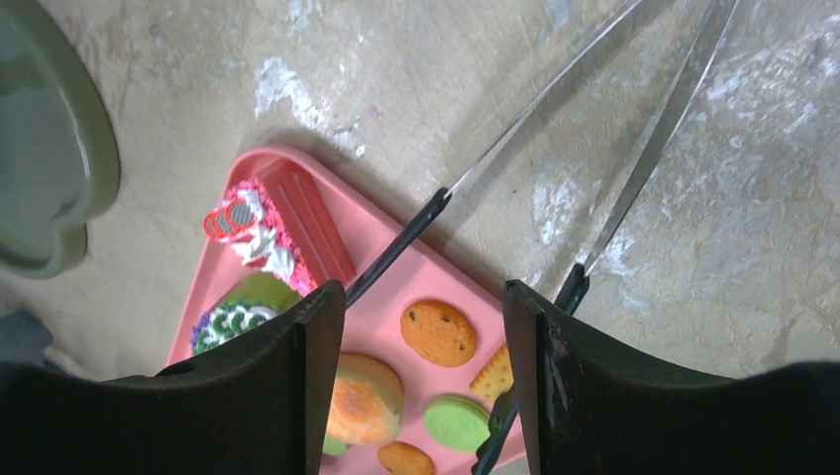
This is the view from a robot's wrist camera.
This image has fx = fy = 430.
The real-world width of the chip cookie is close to 1.7 inches.
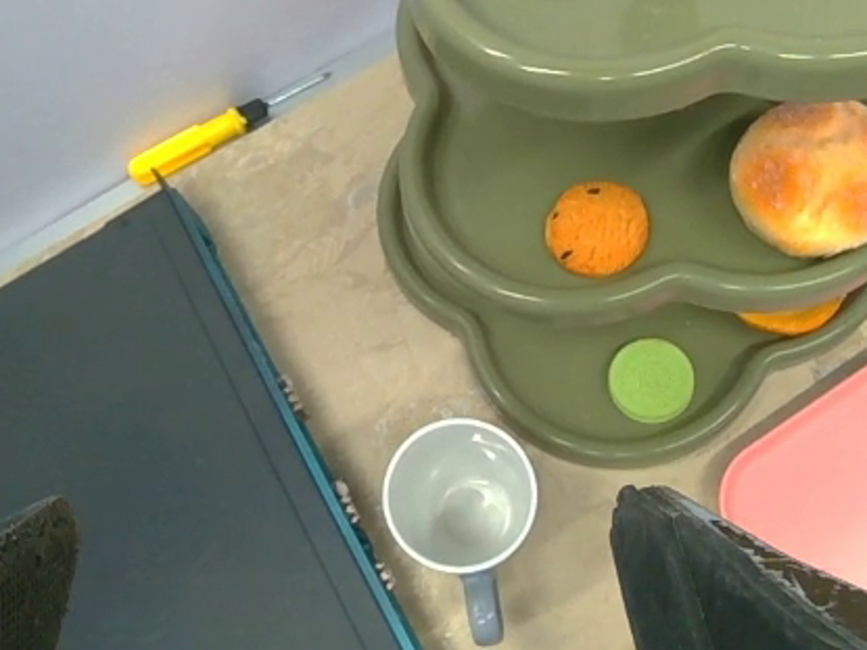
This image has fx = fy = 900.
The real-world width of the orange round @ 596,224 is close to 1.6 inches.
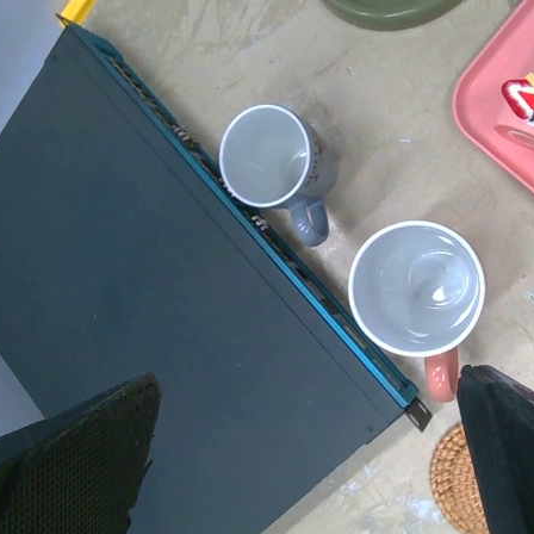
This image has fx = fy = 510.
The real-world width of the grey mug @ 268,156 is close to 3.3 inches.
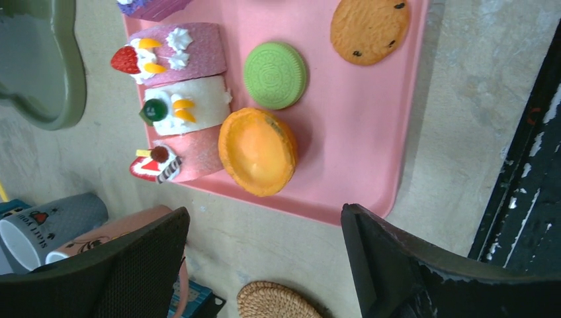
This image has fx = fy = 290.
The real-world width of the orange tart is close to 2.4 inches.
